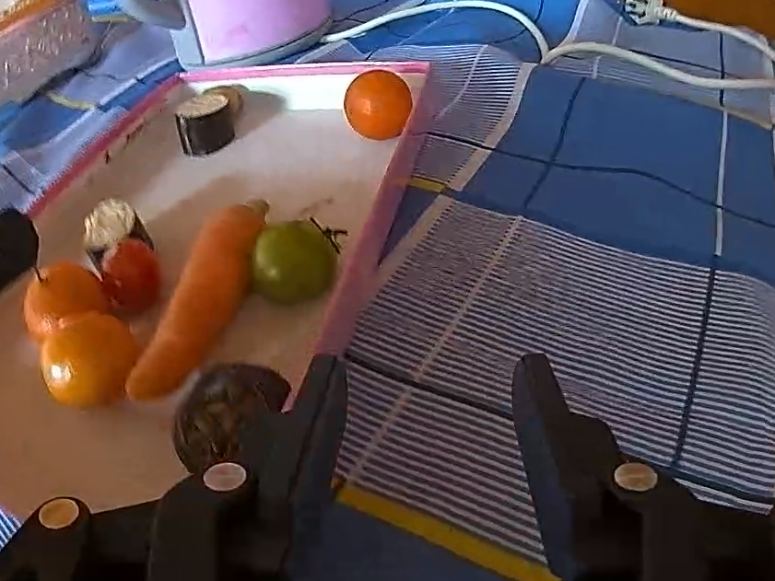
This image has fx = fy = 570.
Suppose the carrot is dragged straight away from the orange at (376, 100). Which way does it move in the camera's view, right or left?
left
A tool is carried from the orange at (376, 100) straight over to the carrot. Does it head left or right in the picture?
left
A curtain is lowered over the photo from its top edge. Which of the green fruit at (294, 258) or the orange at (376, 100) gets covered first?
the orange
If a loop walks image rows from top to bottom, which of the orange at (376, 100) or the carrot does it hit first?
the orange
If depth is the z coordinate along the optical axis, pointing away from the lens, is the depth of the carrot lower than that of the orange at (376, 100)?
yes
